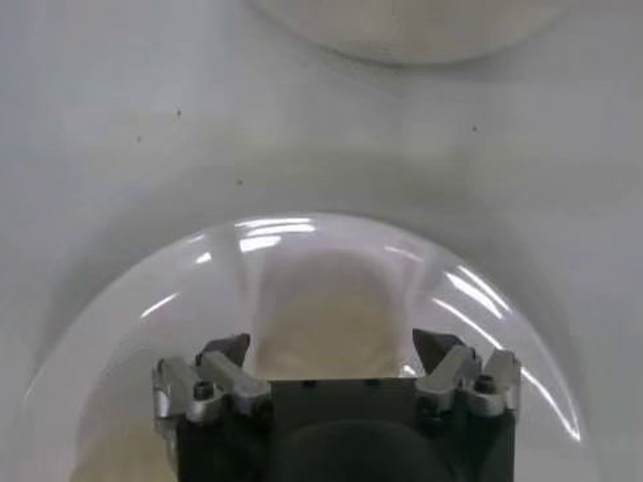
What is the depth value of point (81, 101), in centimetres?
Looks like 27.3 cm.

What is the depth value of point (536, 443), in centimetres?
Approximately 24.0 cm.

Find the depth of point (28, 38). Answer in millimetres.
About 277 mm from the camera.

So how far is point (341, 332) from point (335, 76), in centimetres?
Somewhere around 16.2 cm.

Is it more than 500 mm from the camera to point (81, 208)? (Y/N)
N

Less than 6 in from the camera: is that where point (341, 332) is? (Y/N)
N

